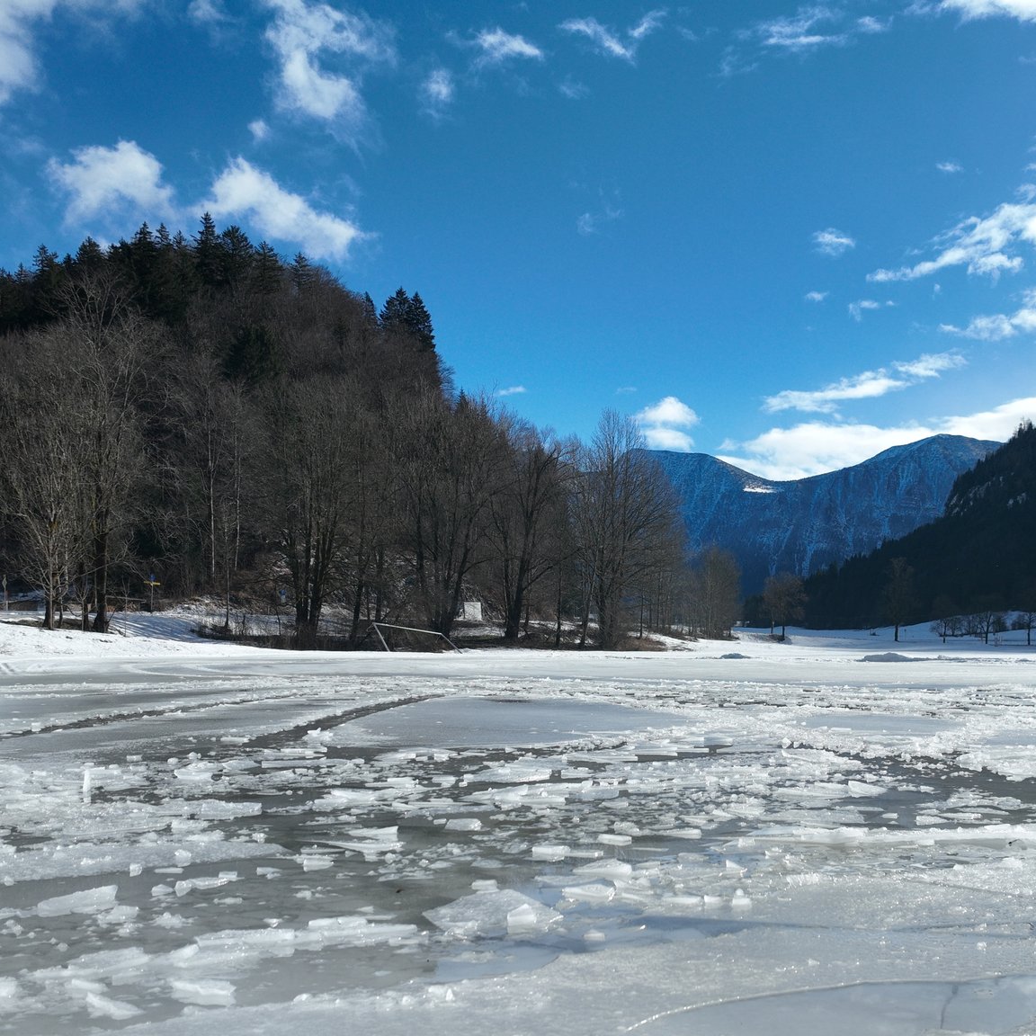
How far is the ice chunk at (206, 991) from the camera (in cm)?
269.7
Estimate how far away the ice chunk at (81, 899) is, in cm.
356.2
